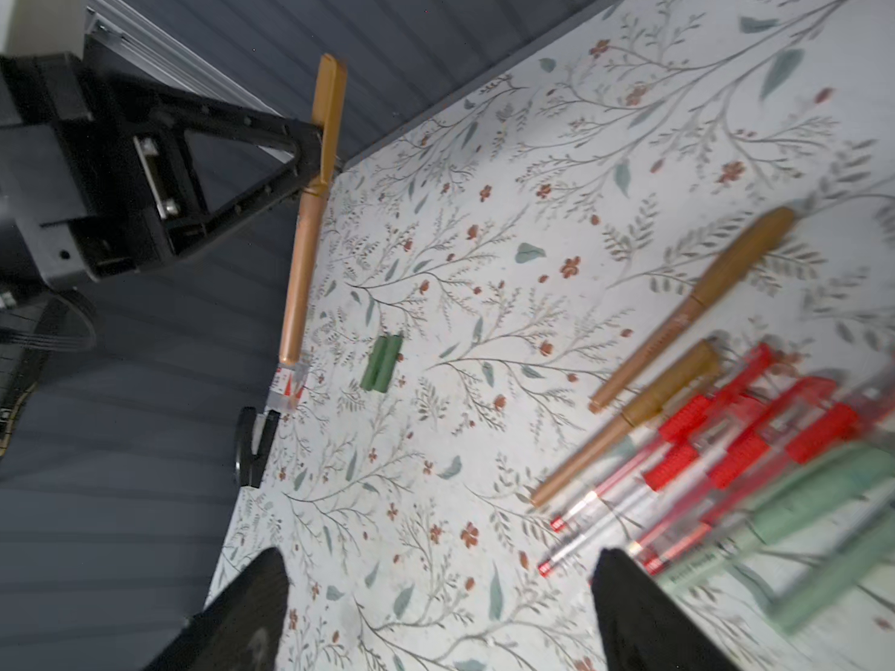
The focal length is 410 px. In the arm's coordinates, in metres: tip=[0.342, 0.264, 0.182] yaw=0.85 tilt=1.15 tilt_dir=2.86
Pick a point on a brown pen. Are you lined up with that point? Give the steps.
Brown pen: pixel (773, 225)
Spot straight below the gripper: (678, 581)
Gap right in the picture ≈ 0.089 m
Gap up in the picture ≈ 0.152 m
Picture right, in the arm's axes = (cos(yaw), sin(yaw)) = (cos(0.85), sin(0.85)) = (0.660, 0.751)
Picture up, in the arm's axes = (-sin(yaw), cos(yaw)) = (-0.751, 0.660)
Move = gap right · picture right + gap up · picture up = 0.089 · (0.660, 0.751) + 0.152 · (-0.751, 0.660) = (-0.055, 0.167) m
New position = tip + move = (0.342, 0.264) + (-0.055, 0.167) = (0.287, 0.431) m
Length of the move = √((-0.055)² + 0.167²) = 0.176 m
Lined up (within 0.02 m)? 0.176 ≥ 0.02, so no
